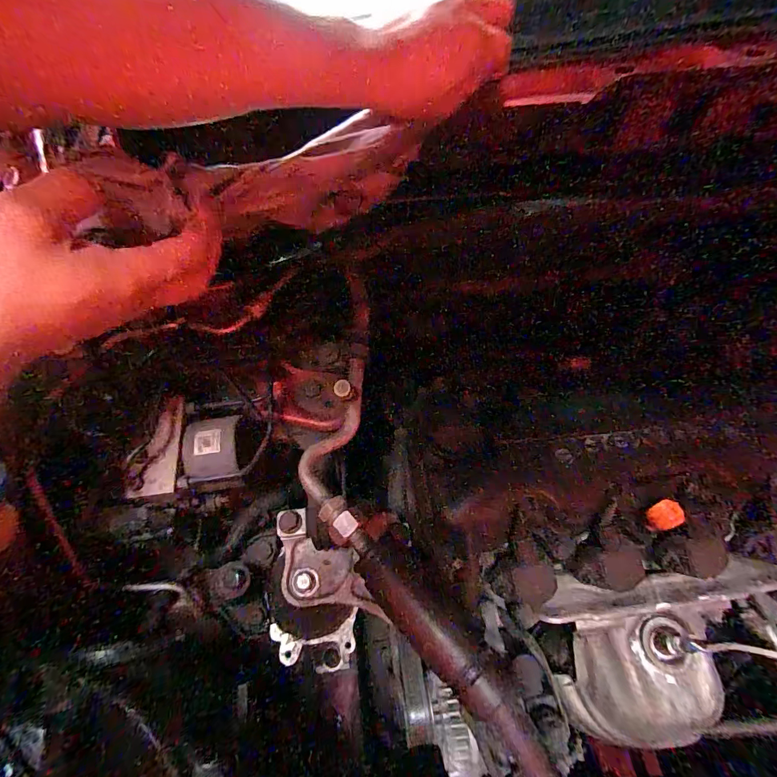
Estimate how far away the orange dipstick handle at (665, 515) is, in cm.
39.4
